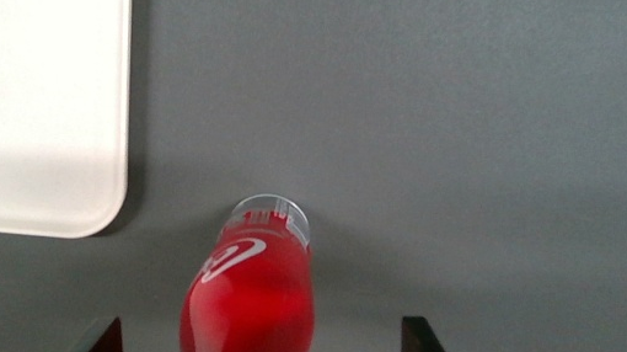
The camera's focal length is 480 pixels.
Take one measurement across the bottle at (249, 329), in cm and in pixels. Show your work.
True size ≈ 4.4 cm
Edge pixels: (181, 321), (312, 338)
Size in the image = √((312 - 181)² + (338 - 321)²) = 132 px
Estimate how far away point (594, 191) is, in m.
0.281
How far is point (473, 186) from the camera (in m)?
0.280
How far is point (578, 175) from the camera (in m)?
0.280
